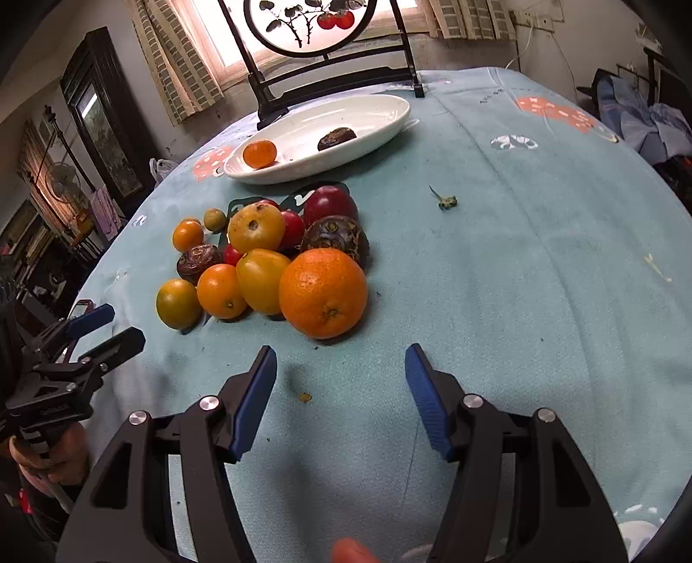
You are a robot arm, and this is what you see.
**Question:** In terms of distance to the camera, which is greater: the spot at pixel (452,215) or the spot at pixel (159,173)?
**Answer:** the spot at pixel (159,173)

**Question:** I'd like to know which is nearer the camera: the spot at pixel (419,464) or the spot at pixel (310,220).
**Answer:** the spot at pixel (419,464)

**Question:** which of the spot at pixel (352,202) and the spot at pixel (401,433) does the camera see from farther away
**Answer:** the spot at pixel (352,202)

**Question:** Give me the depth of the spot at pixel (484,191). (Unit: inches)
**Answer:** 7.0 inches

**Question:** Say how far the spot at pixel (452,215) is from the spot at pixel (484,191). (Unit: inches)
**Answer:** 1.6 inches

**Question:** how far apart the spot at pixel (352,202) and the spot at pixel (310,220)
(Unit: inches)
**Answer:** 1.3 inches

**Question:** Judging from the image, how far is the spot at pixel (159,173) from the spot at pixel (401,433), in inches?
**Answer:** 56.1 inches

